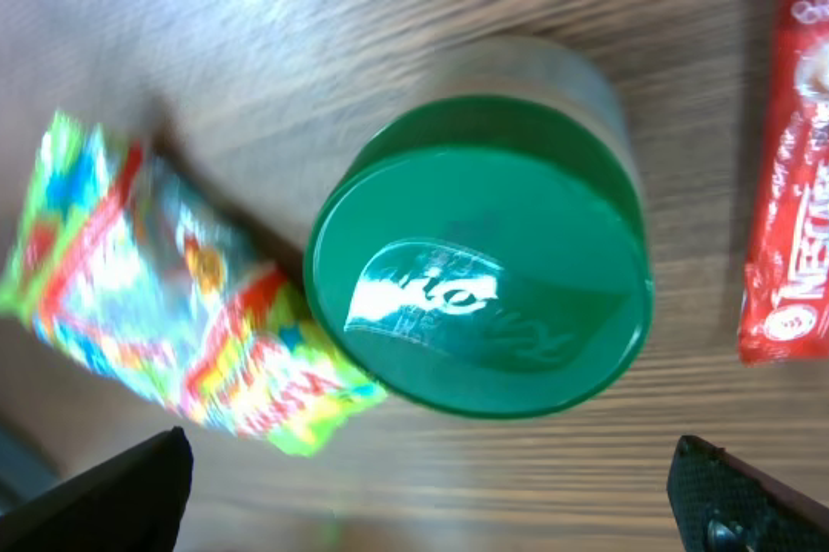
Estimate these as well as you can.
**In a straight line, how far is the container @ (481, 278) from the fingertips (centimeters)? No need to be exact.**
~4 cm

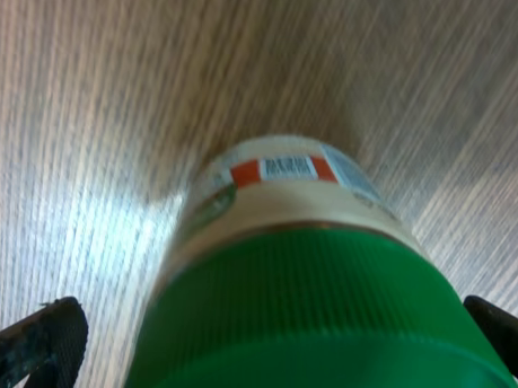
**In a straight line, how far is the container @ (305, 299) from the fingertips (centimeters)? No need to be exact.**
~5 cm

